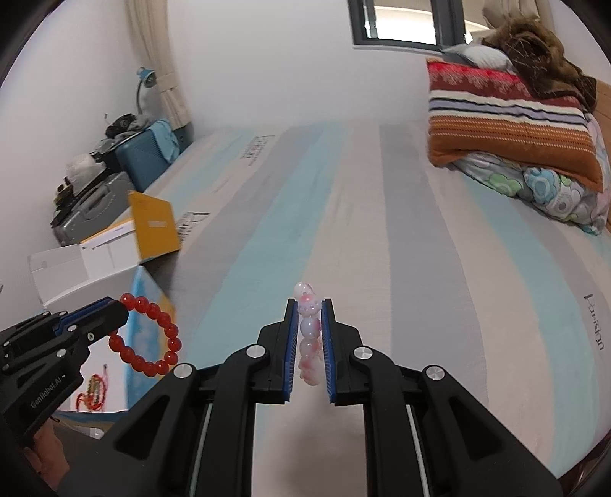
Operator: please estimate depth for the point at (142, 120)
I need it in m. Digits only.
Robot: 0.839
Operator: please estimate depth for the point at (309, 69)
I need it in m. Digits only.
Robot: 0.876
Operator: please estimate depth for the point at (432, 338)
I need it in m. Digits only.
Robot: 0.290
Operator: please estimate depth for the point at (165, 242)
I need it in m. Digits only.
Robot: 0.419
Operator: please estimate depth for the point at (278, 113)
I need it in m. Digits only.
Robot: 1.052
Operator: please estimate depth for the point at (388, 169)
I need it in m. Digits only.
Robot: 0.701
